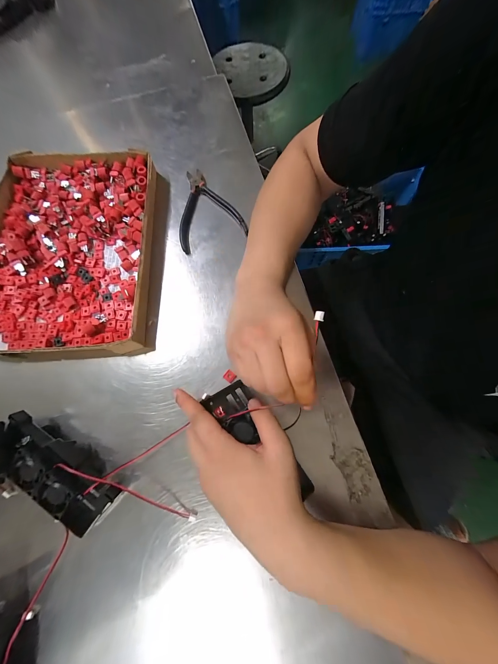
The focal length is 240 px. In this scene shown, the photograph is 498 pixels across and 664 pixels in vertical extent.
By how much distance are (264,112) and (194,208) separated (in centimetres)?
143.4

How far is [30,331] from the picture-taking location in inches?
13.24

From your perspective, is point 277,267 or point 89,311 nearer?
point 277,267

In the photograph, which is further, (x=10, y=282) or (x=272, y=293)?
(x=10, y=282)

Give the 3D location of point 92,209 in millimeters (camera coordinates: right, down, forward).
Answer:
(-231, -182, 352)

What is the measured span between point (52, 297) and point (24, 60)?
0.769 metres

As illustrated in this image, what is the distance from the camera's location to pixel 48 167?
15.24 inches

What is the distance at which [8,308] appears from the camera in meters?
0.339

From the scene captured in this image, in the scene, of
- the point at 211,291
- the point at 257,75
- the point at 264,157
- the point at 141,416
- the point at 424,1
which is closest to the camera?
the point at 141,416

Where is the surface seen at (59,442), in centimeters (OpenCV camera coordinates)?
(-22.3, 13.0, 28.5)

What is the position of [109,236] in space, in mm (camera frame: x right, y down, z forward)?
(-216, -148, 369)

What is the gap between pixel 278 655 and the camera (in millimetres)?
253

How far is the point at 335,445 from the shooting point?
29.6 cm

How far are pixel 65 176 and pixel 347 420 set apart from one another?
1.870 ft

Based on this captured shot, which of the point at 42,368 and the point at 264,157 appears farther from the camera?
the point at 264,157

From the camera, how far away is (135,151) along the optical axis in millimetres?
371

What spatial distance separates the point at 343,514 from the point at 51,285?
0.488 metres

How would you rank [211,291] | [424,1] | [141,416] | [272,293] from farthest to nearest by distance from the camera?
[424,1], [211,291], [141,416], [272,293]

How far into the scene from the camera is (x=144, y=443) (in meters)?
0.305

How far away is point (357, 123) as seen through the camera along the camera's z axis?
67.7cm

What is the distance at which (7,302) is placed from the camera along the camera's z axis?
340 millimetres

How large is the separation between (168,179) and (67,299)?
25.4 cm

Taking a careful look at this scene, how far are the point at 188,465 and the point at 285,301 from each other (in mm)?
229
